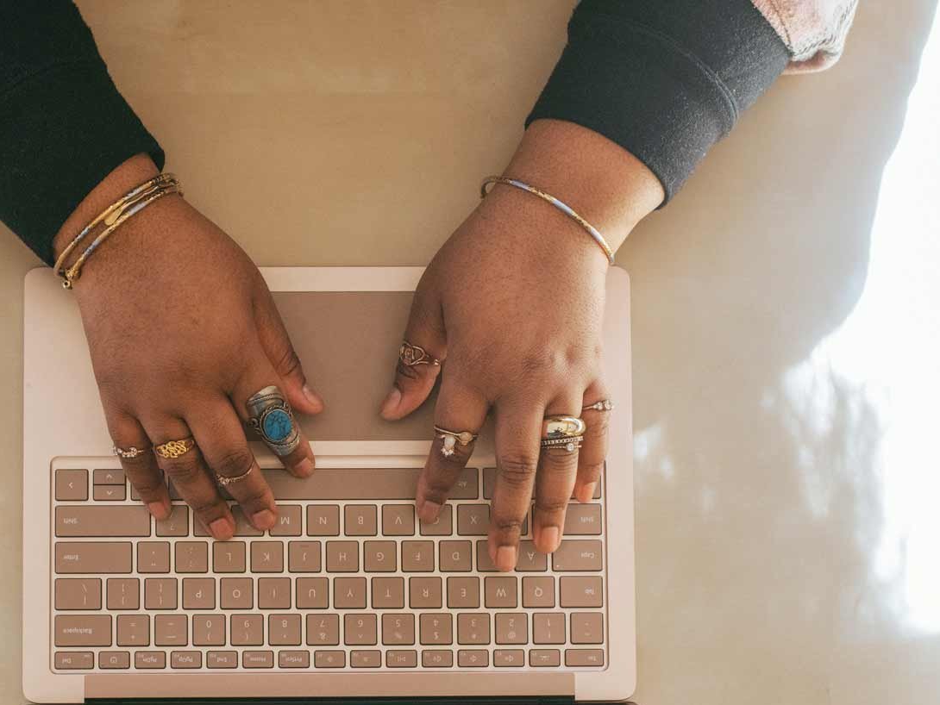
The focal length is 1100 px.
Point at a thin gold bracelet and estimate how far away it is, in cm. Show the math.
Position in the image: (554, 203)
Edge pixels: (485, 177), (614, 252)
Apparent size = √((614 - 485)² + (252 - 177)²) = 149 px
True size ≈ 6.9 cm
Depth = focal length × true size / apparent size = 1100 × 6.9 / 149 = 50.9 cm
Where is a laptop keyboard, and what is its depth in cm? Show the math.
Position in the image: (319, 582)
Edge pixels: (55, 574), (602, 589)
Apparent size = √((602 - 55)² + (589 - 574)²) = 547 px
True size ≈ 26.8 cm
Depth = focal length × true size / apparent size = 1100 × 26.8 / 547 = 53.9 cm
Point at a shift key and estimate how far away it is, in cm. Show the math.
Position in the image: (100, 520)
Edge pixels: (53, 520), (147, 520)
Apparent size = 147 - 53 = 94 px
True size ≈ 4.6 cm
Depth = focal length × true size / apparent size = 1100 × 4.6 / 94 = 53.8 cm
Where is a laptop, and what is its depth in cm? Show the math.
Position in the image: (319, 598)
Edge pixels: (24, 562), (635, 639)
Apparent size = √((635 - 24)² + (639 - 562)²) = 616 px
True size ≈ 30.0 cm
Depth = focal length × true size / apparent size = 1100 × 30.0 / 616 = 53.6 cm
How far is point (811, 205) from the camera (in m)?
0.564
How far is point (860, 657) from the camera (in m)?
0.557
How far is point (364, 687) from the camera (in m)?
0.533
